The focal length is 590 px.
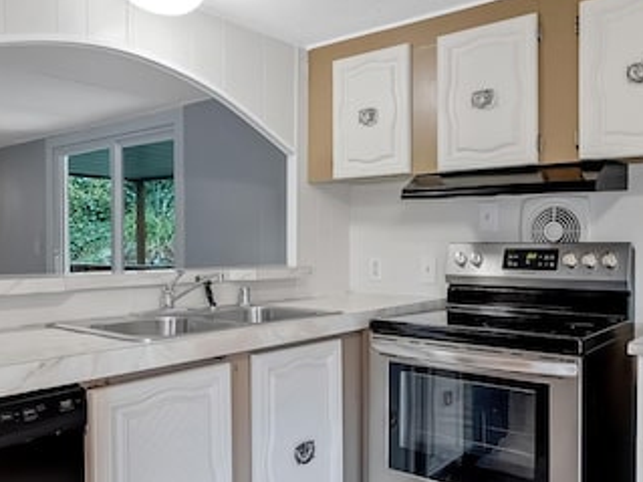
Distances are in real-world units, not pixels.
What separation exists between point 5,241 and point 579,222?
8.23 feet

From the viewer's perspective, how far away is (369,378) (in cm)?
219

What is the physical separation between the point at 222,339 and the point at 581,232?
4.72 ft

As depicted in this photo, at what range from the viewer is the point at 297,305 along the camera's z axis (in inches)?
102

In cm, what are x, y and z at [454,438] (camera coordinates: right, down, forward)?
(46, 68, 197)

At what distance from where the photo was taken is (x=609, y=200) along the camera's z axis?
2.19m

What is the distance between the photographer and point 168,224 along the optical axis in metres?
3.51

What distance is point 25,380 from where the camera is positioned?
4.49 feet

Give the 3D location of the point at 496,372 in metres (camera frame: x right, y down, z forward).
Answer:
(0.56, 0.41, 1.80)

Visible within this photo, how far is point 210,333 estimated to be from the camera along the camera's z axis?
5.73 feet

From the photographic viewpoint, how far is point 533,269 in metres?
2.30

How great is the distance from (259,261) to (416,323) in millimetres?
1286

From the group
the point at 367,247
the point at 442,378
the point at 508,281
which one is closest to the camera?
the point at 442,378

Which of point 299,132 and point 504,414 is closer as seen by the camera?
point 504,414

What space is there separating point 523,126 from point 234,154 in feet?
5.72

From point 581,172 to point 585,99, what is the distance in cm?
24

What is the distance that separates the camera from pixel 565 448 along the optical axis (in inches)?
64.8

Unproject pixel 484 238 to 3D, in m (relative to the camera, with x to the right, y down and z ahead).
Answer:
(0.72, -0.01, 2.53)

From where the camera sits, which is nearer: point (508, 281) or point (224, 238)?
point (508, 281)

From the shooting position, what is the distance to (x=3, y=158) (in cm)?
306

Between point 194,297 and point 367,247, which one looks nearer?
point 194,297

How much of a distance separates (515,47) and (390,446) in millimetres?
1520

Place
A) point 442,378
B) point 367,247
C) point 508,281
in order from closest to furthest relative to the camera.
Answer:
point 442,378 < point 508,281 < point 367,247
